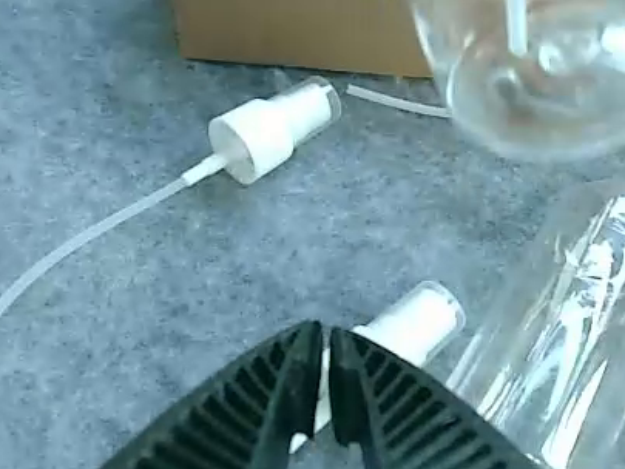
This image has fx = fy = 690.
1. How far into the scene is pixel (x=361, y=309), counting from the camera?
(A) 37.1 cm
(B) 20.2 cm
(B)
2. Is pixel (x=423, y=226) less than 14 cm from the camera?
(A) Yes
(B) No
(B)
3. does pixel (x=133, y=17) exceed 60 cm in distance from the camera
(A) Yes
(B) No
(B)
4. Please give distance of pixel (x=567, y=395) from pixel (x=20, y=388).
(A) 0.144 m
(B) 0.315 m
(A)
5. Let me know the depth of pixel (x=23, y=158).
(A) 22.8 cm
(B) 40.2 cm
(A)
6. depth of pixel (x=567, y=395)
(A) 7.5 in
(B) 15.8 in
(A)
